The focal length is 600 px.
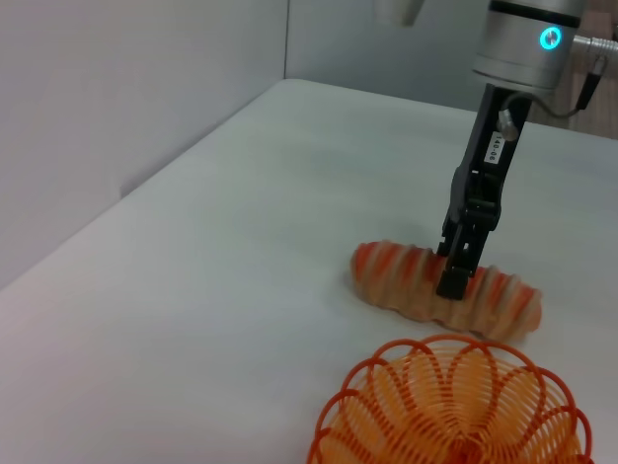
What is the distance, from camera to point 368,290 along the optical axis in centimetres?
45.3

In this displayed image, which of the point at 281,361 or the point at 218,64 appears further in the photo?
the point at 218,64

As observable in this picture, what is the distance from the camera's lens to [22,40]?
403 millimetres

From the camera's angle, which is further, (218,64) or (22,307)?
(218,64)

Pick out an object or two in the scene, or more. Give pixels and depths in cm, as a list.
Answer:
- bread (400, 278): 43.9 cm
- basket (454, 406): 35.5 cm

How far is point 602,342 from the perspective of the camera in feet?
1.436

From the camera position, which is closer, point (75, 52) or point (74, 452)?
point (74, 452)

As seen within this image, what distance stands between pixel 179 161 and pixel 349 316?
0.287 m

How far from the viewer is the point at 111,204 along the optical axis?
0.547 m

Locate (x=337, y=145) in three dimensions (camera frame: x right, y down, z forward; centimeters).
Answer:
(3.2, -9.9, 68.9)

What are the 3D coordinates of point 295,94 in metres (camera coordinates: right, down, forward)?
(-0.018, -0.187, 0.817)

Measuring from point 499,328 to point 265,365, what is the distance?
0.539ft

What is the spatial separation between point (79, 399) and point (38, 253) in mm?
152

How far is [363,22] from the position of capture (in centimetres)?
84.3

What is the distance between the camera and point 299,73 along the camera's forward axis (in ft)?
2.908

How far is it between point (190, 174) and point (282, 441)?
0.337 meters

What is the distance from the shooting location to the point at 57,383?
378mm

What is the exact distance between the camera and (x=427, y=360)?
37.2cm
